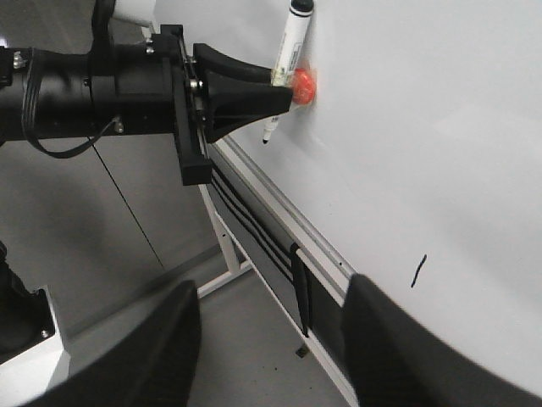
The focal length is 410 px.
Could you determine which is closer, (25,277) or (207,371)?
(25,277)

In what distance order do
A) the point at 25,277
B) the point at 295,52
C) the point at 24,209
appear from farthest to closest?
the point at 25,277 > the point at 24,209 > the point at 295,52

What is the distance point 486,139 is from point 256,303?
1231 millimetres

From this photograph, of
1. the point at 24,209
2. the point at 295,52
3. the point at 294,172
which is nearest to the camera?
the point at 295,52

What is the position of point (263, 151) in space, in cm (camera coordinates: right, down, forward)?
(-1.3, -5.3, 50.7)

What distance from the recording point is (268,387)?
1.190 metres

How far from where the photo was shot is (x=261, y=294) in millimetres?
1388

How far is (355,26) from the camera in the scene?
0.259m

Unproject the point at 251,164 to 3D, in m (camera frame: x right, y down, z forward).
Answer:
(-0.031, -0.041, 0.571)

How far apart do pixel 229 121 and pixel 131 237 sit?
0.965 metres

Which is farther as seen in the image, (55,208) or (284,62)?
(55,208)

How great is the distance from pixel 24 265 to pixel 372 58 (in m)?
1.083

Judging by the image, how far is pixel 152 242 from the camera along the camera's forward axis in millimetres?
1236

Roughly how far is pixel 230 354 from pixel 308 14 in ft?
3.835

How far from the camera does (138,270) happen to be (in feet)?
4.226

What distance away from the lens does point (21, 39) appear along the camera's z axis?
31.63 inches

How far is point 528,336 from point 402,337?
21.6 cm

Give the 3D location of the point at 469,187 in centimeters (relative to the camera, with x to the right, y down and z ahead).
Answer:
(11.0, -0.4, 23.5)

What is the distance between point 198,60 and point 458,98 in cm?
17.9

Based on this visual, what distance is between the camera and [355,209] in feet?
1.186

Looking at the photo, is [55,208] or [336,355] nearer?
[336,355]

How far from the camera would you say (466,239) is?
25.6 centimetres

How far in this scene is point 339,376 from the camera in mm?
746
